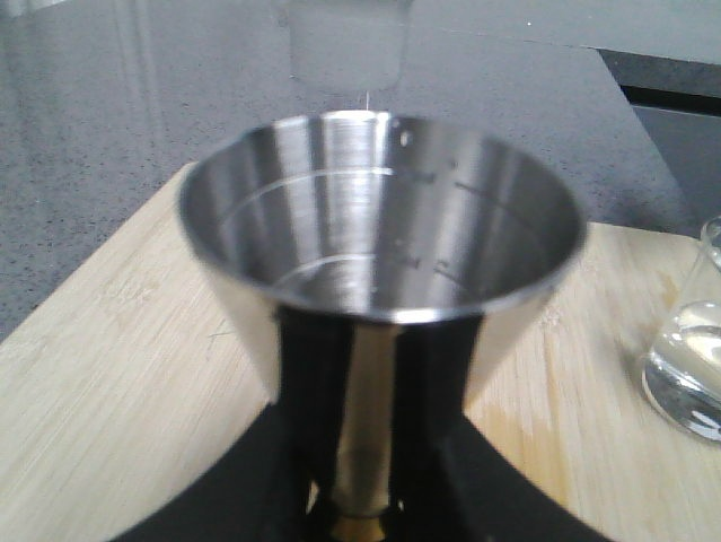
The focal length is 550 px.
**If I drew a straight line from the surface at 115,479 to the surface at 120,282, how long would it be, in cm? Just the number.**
8.9

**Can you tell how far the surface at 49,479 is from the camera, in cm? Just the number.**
15.7

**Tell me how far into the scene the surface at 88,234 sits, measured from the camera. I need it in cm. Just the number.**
28.0

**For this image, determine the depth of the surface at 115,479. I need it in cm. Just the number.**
15.9

